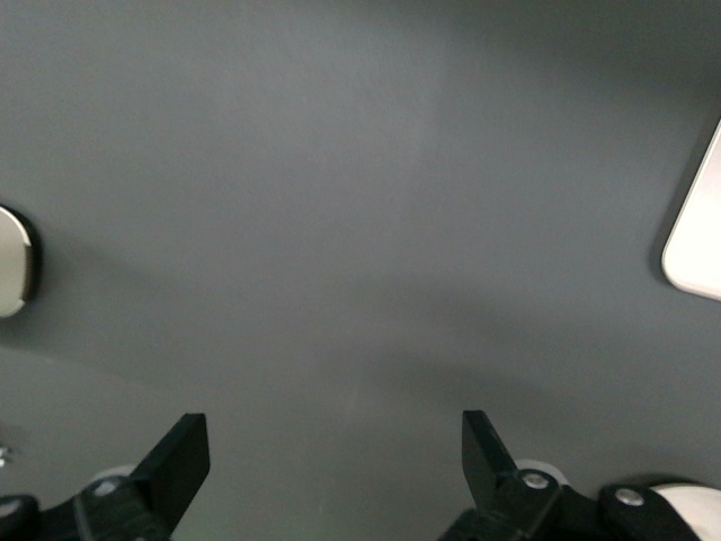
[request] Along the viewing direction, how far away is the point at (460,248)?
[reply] 0.469m
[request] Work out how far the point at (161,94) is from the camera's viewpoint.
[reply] 0.460m
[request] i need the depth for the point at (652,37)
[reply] 0.409m
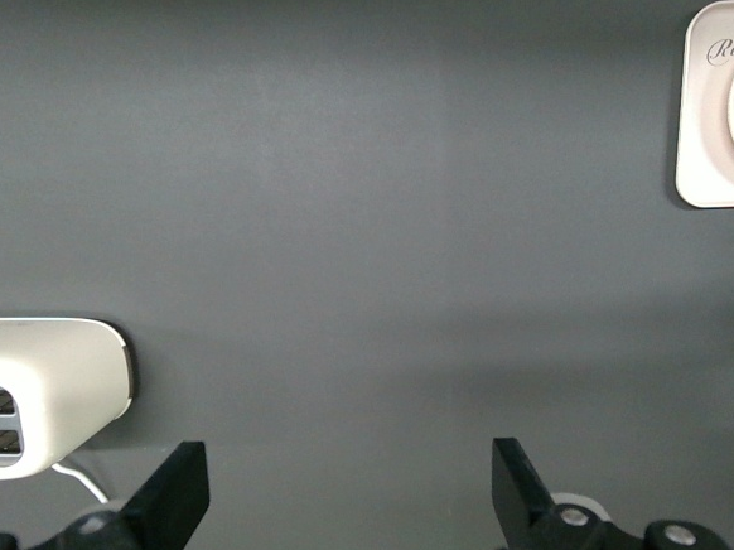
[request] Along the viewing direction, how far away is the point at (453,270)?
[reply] 0.592m
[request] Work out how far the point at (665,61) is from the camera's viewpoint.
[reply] 0.542m
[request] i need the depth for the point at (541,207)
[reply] 0.575m
